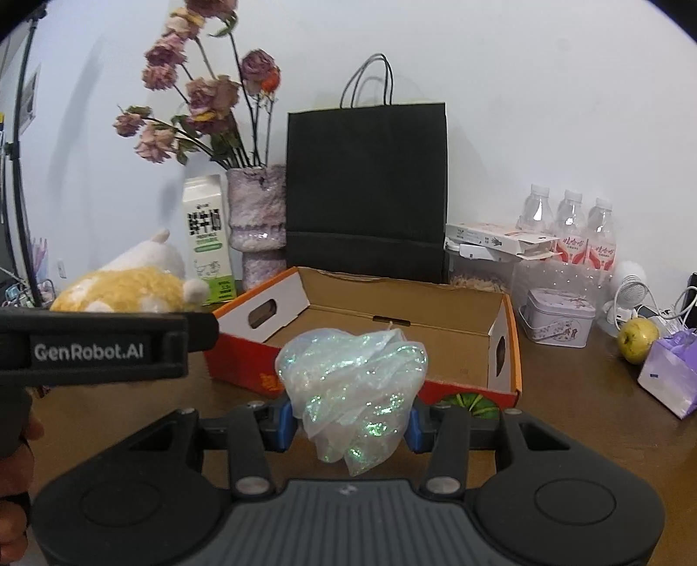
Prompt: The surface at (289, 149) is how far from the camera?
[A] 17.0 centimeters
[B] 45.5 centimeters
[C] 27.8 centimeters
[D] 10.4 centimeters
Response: B

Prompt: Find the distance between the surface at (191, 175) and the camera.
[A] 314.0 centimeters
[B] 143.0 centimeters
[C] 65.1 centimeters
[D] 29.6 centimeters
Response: C

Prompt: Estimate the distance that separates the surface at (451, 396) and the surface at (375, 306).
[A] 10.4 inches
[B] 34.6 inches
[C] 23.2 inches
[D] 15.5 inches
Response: A

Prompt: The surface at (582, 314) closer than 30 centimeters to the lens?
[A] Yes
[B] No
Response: B

